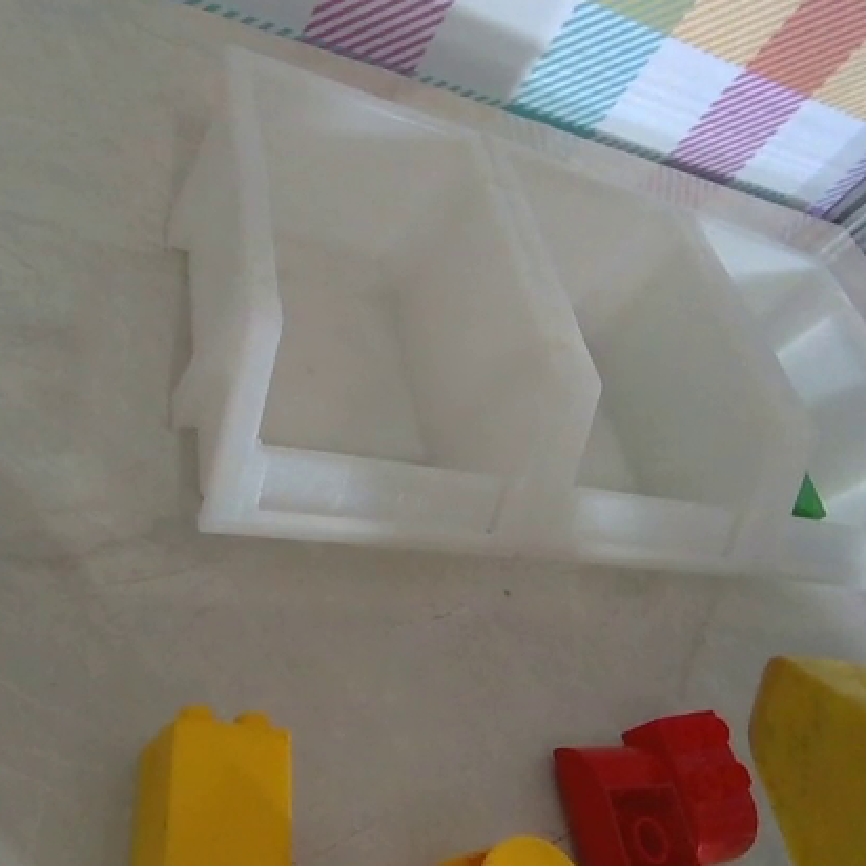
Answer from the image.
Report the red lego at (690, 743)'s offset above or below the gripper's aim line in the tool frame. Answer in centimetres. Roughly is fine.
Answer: Move the gripper 16 cm down.
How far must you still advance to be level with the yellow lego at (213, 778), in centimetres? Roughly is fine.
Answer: 7 cm.
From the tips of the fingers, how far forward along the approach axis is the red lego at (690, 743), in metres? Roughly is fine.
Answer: 0.14 m forward.
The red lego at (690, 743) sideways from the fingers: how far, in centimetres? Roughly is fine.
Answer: 13 cm to the right or so.
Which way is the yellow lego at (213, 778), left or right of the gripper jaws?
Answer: That's left.
